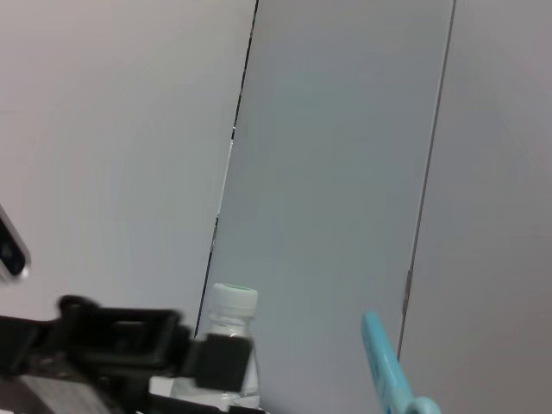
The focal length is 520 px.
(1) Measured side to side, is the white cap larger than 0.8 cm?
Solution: Yes
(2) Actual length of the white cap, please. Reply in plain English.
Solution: Probably 3.0 cm.
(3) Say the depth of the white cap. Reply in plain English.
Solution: The white cap sits about 34.2 cm away.
